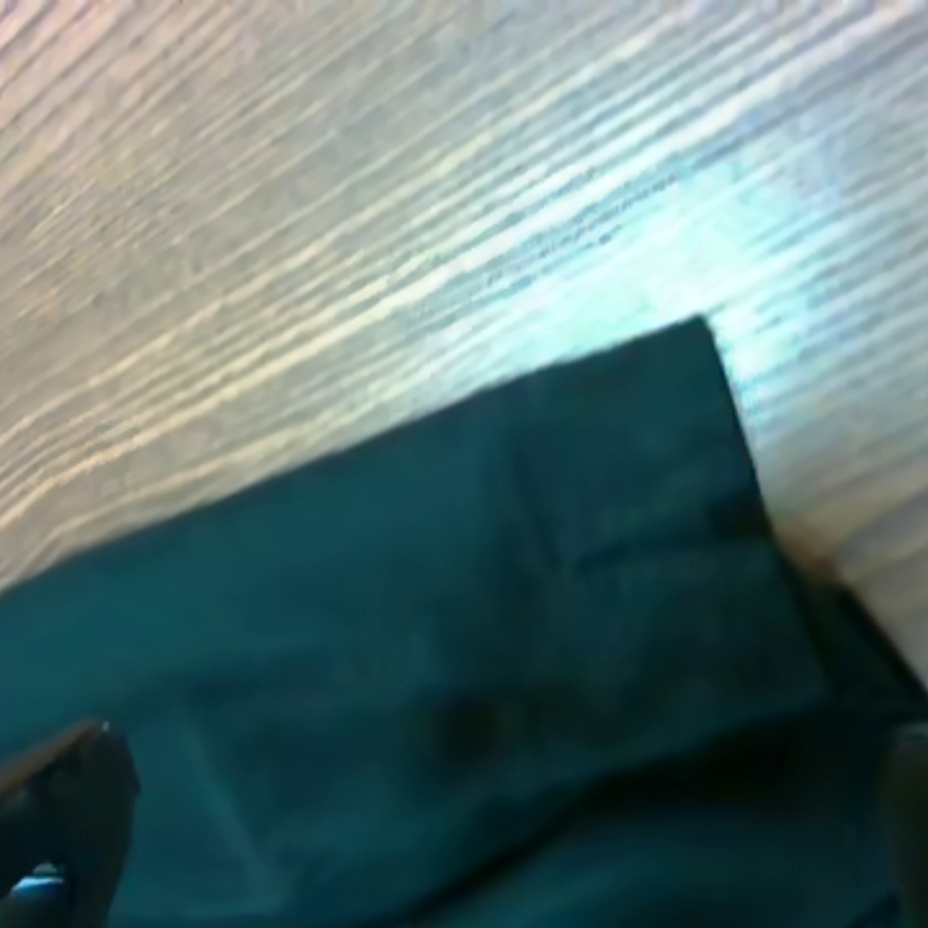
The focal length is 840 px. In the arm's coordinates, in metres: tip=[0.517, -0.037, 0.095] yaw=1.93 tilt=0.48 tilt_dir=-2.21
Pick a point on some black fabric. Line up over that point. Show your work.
Black fabric: at (488, 686)
Going straight down, the gripper lands at: (627, 601)
Offset right in the picture ≈ -0.034 m
Offset up in the picture ≈ -0.022 m
Picture right, in the arm's axes = (cos(yaw), sin(yaw)) = (cos(1.93), sin(1.93)) = (-0.352, 0.936)
Picture up, in the arm's axes = (-sin(yaw), cos(yaw)) = (-0.936, -0.352)
Move = offset right · picture right + offset up · picture up = -0.034 · (-0.352, 0.936) + (-0.022) · (-0.936, -0.352) = (0.033, -0.024) m
New position = tip + move = (0.517, -0.037) + (0.033, -0.024) = (0.550, -0.061) m
Length of the move = √(0.033² + (-0.024)²) = 0.041 m
Already lined up (within 0.02 m)? 0.041 ≥ 0.02, so no
